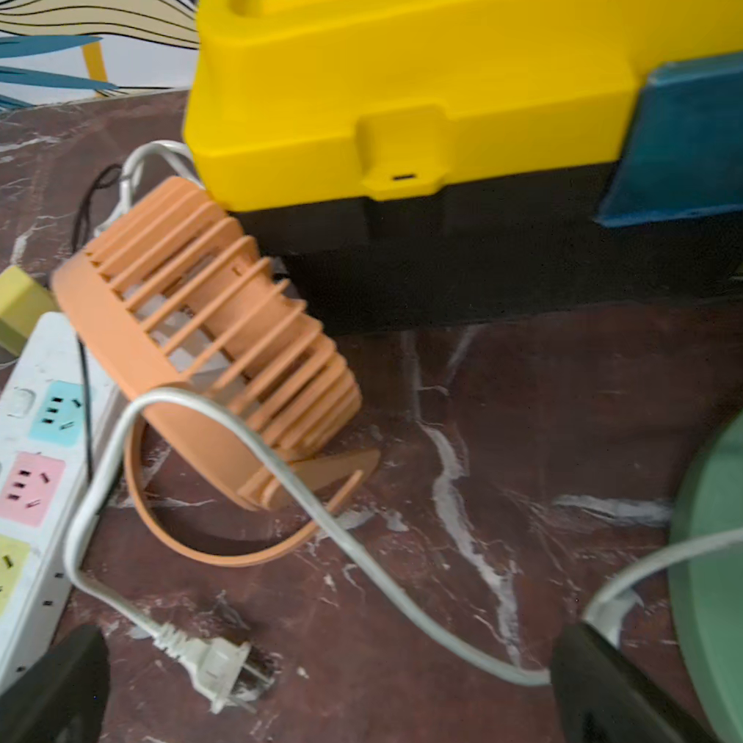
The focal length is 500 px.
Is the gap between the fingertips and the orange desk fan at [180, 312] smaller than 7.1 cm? no
